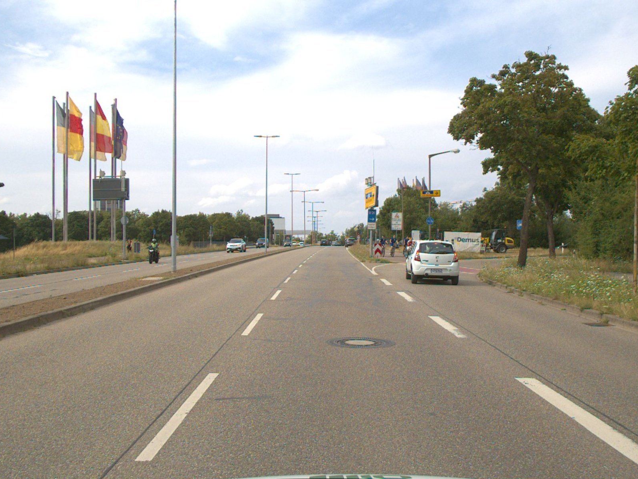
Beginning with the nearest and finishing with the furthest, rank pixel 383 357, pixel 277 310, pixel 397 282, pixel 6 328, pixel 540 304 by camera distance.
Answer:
pixel 383 357 < pixel 6 328 < pixel 277 310 < pixel 540 304 < pixel 397 282

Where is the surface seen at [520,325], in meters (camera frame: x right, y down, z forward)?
(3.73, 1.51, 11.87)

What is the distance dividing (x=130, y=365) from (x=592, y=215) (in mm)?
31632

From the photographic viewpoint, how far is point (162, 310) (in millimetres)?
13893

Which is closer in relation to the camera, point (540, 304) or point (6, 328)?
point (6, 328)

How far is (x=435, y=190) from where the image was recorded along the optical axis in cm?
5121

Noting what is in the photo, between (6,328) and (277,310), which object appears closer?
(6,328)

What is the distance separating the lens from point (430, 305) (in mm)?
15442

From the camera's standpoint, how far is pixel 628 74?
15091 mm

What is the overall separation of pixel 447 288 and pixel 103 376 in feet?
50.3

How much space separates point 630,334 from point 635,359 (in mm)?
2662

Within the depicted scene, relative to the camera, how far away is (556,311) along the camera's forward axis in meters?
14.3

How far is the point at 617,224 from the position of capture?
32536mm

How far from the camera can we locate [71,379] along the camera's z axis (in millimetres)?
6974

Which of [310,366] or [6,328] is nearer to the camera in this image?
[310,366]

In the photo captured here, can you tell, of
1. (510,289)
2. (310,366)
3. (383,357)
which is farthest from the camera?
(510,289)

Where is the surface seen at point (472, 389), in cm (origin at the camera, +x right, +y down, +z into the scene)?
(159, 148, 666)

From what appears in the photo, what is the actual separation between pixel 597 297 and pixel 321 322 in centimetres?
641

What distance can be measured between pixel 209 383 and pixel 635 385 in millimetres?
4560

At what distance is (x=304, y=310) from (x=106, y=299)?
4.49 meters

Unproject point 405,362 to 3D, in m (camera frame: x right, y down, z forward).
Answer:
(1.09, 1.47, 8.09)

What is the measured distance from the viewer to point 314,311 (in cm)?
1382

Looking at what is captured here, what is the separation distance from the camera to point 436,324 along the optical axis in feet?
39.2
